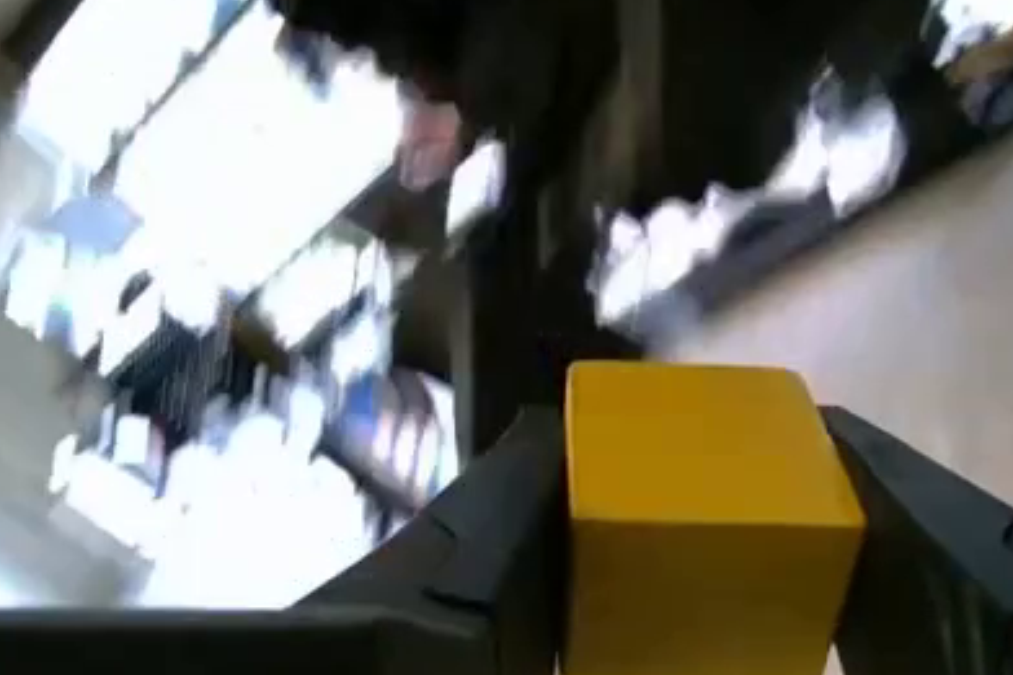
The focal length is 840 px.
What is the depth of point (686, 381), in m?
0.097
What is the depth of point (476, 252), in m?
0.185
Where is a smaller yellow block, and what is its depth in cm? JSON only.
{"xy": [719, 521], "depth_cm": 7.8}
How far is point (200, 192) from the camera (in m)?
3.501
